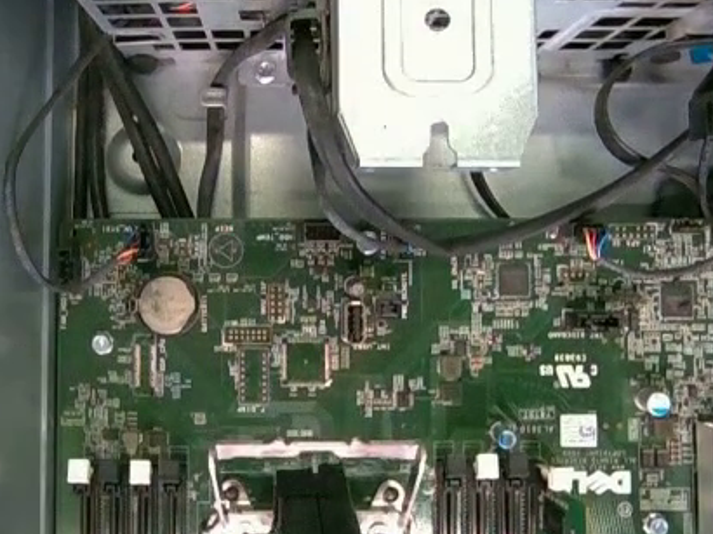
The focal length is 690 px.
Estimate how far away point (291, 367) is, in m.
0.244
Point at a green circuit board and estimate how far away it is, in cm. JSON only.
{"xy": [251, 348], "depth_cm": 24.5}
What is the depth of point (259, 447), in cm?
24.2
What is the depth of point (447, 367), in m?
0.242
